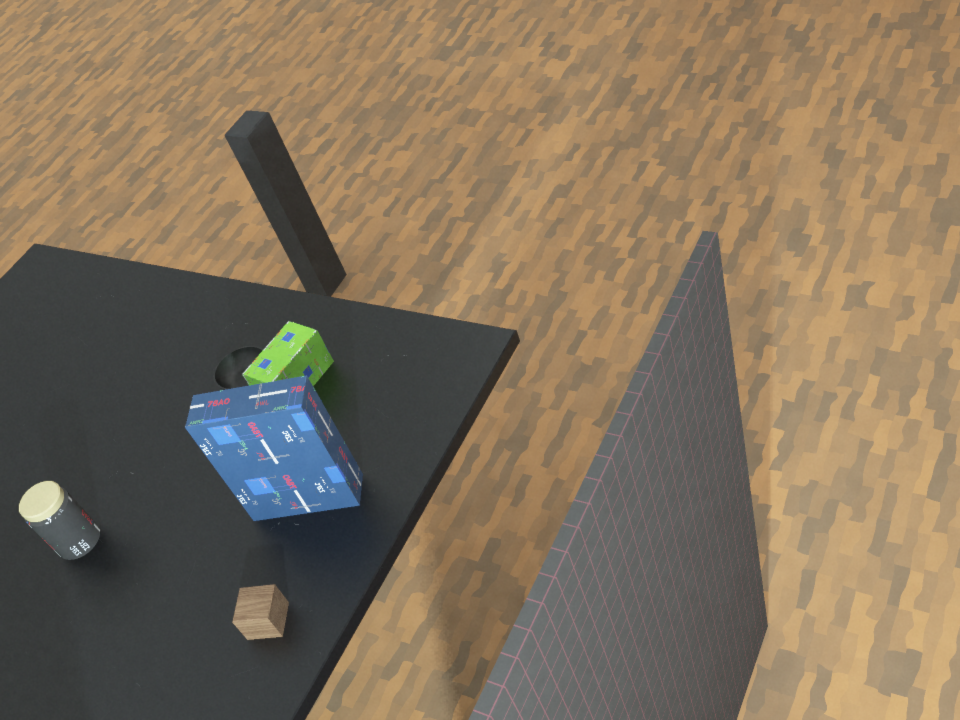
- Along the viewing direction, how far away is the box at <291, 357>? Reply in plain English.
- Approximately 1.67 metres.
- Say which is nearer to the lens: the bowl at <235, 367> or the jar at <59, 520>. Reply in plain English.
- The jar is closer to the camera.
- distance camera the cube at <260, 612>
Reply in plain English.
- The cube at <260, 612> sits about 1.40 metres away.
- How far away does the point at <342, 20> sit from the point where this was shot? Reply in plain English.
- The point at <342, 20> sits about 4.24 metres away.
- So how far away from us is the point at <323, 428> in this picture? Reply in plain English.
- 1.45 metres from the camera.
